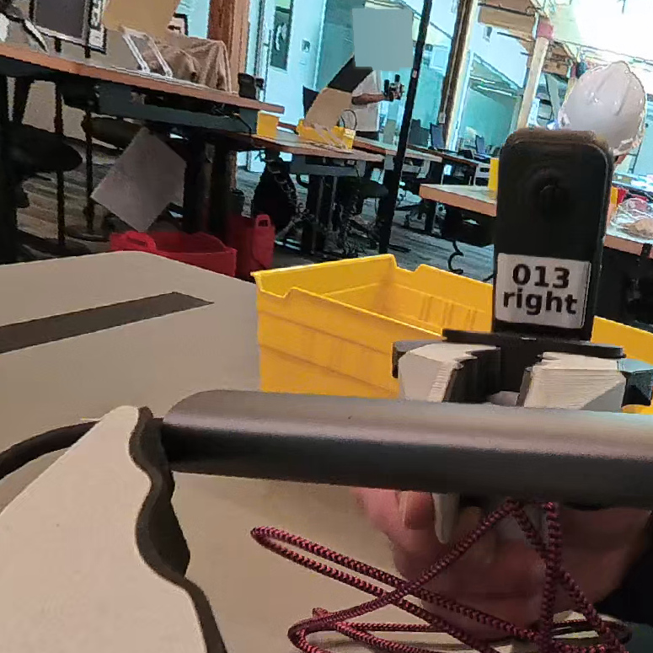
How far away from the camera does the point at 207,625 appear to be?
0.249 feet

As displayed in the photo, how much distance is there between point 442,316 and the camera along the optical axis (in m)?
0.654

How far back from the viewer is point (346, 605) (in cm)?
32.2

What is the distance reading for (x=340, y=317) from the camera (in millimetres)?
476

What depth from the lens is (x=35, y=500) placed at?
10.3 cm

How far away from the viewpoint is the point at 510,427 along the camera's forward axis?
0.368 ft

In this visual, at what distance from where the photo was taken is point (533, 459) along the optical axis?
0.108 metres

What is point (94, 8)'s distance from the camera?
12.316 feet

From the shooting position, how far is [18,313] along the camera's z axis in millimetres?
672
